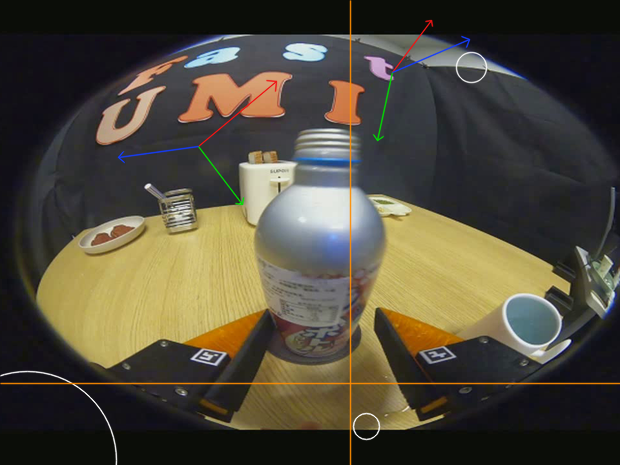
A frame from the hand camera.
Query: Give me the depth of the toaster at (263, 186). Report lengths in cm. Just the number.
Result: 37.8
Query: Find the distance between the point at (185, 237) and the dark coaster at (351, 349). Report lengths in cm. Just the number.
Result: 36.3
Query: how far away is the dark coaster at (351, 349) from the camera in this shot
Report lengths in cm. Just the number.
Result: 15.3
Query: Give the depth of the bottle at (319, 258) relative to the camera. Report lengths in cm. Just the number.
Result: 8.5
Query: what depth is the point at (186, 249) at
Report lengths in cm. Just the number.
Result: 31.7
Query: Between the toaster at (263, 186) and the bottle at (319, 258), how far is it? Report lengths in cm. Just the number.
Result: 32.6
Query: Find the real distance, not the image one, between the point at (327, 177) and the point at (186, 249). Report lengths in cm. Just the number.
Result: 32.2
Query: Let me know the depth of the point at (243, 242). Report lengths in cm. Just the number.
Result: 34.6
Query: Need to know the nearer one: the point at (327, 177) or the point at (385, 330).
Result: point at (327, 177)
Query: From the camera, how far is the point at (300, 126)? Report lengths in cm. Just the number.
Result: 59.1
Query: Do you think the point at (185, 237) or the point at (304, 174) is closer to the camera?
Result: point at (304, 174)
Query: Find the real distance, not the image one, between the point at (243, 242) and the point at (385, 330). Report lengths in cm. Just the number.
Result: 28.5
